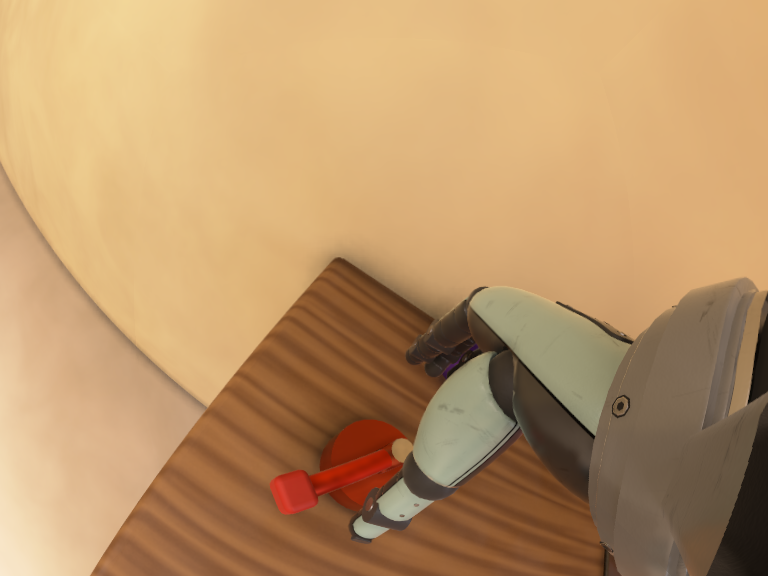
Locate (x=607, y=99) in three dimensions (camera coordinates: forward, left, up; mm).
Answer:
(185, -185, 156)

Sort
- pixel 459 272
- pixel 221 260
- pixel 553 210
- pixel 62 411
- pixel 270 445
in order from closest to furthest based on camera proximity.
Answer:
1. pixel 270 445
2. pixel 553 210
3. pixel 459 272
4. pixel 221 260
5. pixel 62 411

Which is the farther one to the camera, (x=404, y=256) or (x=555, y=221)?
(x=404, y=256)

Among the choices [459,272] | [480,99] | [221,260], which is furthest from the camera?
[221,260]

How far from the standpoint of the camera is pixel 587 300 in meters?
0.290

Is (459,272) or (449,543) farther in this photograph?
(459,272)

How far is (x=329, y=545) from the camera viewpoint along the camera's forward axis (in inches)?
6.27

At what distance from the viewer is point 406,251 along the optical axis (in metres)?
0.330

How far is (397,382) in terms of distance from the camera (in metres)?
0.281

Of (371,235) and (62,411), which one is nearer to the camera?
(371,235)

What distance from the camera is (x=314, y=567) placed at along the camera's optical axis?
144 millimetres

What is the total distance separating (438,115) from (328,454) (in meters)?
0.278

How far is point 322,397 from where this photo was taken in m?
0.236

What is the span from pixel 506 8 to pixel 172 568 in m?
0.450

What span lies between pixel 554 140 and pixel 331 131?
0.205m

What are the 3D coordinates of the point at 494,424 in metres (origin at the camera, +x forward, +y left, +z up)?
(0.078, -0.030, -0.037)

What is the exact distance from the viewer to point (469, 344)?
19.2 cm

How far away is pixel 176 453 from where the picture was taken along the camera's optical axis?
156 mm

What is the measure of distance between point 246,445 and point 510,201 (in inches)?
11.41

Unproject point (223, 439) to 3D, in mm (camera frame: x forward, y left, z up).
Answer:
(177, 107, -101)

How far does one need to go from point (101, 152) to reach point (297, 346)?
57.6cm

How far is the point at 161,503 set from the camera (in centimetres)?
12.7

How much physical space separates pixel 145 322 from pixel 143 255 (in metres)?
0.271
